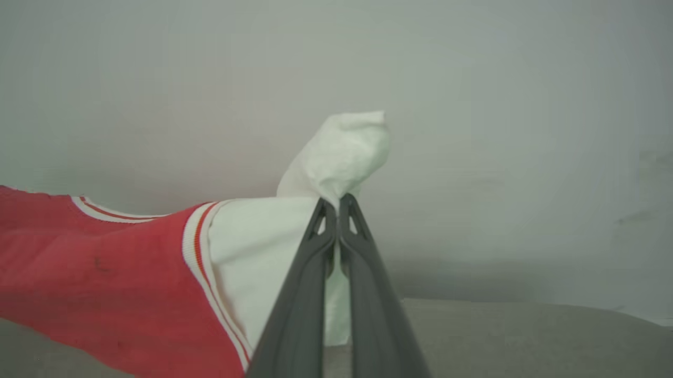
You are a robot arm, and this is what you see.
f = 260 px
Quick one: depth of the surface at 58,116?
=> 29.6 cm.
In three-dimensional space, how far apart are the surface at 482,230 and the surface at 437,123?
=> 19.5 cm.
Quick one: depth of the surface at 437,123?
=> 27.2 cm.
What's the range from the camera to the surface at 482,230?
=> 36.9 cm.
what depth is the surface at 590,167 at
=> 29.1 cm.
